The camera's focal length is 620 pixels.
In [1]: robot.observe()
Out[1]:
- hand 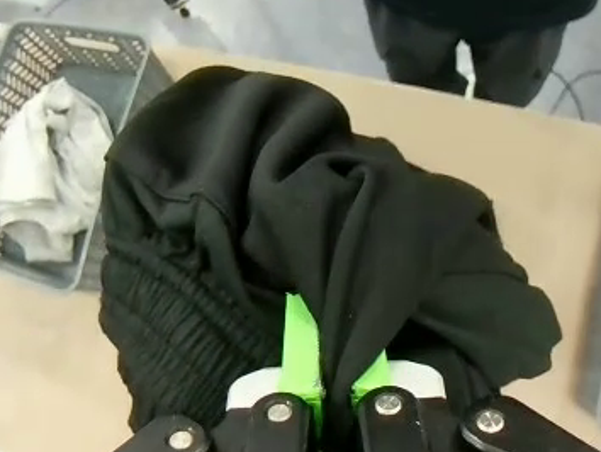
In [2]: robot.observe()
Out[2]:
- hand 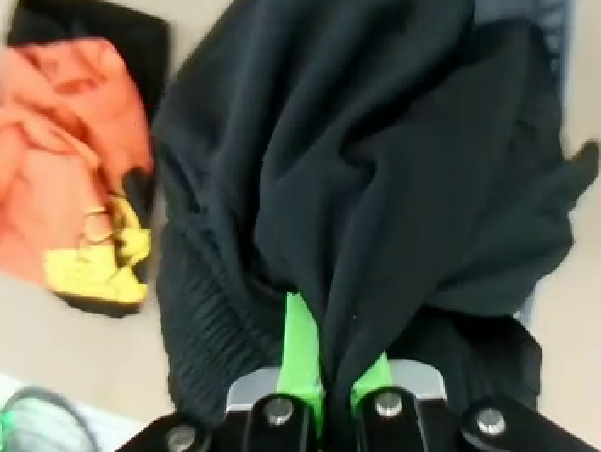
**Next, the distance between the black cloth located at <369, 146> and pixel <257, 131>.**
roughly 2.9 cm

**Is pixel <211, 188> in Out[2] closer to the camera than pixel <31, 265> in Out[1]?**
yes

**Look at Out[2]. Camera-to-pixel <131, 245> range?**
roughly 60.0 cm

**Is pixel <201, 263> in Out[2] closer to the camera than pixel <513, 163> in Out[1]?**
yes

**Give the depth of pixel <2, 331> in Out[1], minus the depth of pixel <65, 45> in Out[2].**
23.9 cm

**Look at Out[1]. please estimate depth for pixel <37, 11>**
roughly 192.0 cm

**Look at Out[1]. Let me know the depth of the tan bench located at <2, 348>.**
roughly 76.6 cm

